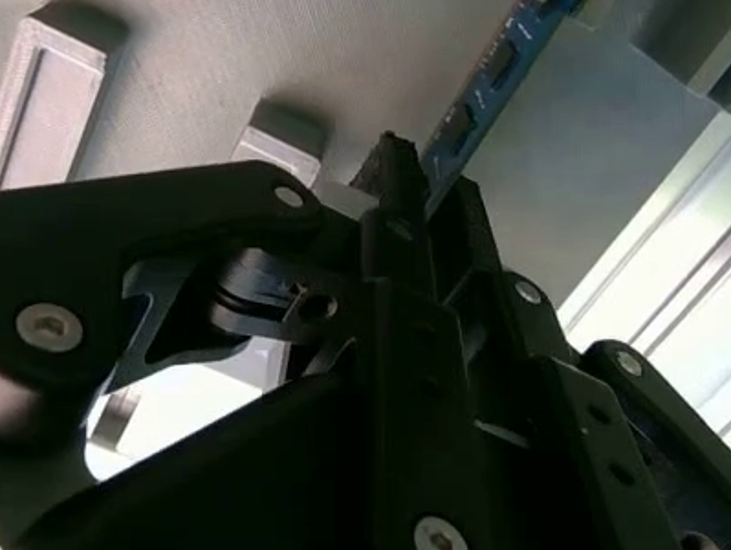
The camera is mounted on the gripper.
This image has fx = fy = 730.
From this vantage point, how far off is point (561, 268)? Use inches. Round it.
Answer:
About 7in
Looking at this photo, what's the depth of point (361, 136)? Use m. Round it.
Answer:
About 0.16m
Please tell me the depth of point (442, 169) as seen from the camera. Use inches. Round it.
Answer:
About 6in
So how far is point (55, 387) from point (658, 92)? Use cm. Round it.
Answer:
About 14cm
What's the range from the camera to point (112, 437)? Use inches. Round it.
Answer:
About 9in
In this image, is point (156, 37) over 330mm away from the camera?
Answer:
Nope
